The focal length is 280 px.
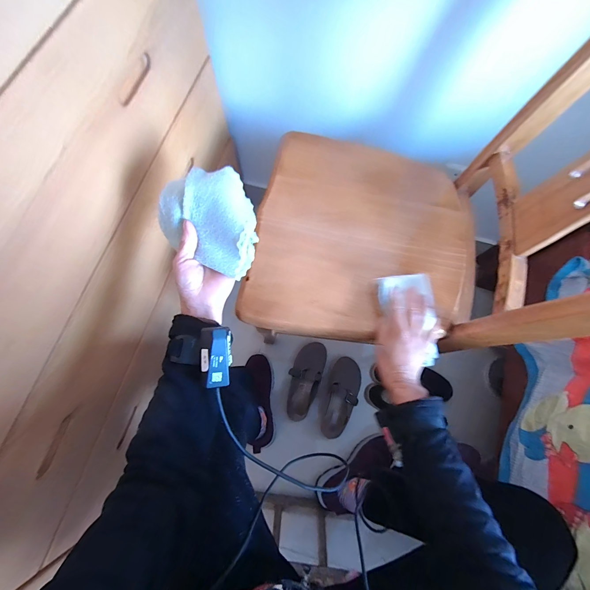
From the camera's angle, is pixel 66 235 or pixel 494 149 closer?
pixel 66 235

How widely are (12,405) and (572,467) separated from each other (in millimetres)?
820

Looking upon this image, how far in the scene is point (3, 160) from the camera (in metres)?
0.265

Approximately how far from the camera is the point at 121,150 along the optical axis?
1.297ft

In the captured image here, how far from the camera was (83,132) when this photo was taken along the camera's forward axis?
335mm

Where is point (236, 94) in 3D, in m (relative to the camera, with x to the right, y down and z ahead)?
(-0.133, -0.458, 0.640)

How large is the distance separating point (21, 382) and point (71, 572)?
232 millimetres

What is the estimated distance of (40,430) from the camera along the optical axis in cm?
39.1

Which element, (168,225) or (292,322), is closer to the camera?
(168,225)

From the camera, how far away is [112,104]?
1.200 feet

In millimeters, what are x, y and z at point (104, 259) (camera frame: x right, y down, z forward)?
(-286, -53, 421)

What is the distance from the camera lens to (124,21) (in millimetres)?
354

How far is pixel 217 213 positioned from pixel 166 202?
0.072m

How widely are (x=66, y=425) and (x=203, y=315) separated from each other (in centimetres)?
31.7

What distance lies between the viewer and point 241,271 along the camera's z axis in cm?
37.0

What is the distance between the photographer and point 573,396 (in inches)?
18.81

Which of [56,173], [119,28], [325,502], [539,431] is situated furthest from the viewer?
[325,502]

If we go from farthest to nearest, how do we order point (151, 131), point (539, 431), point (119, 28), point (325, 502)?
1. point (325, 502)
2. point (539, 431)
3. point (151, 131)
4. point (119, 28)

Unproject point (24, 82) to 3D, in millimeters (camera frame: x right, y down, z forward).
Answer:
(-257, -202, 266)

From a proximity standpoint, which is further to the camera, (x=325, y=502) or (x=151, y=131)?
(x=325, y=502)

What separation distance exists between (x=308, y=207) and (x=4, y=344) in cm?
46.1

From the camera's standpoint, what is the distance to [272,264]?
18.98 inches

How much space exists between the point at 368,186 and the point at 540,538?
0.634 metres
